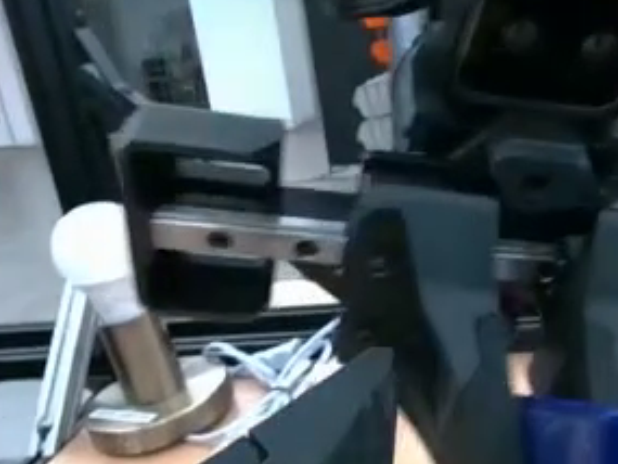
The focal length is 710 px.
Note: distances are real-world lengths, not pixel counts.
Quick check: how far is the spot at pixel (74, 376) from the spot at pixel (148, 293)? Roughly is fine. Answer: The straight-line distance between the spot at pixel (74, 376) and the spot at pixel (148, 293) is 37cm.
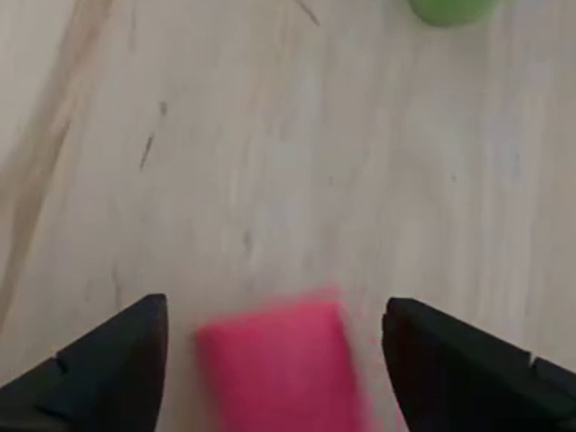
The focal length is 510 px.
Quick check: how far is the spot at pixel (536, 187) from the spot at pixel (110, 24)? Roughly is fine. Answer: The straight-line distance between the spot at pixel (536, 187) and the spot at pixel (110, 24) is 13cm.
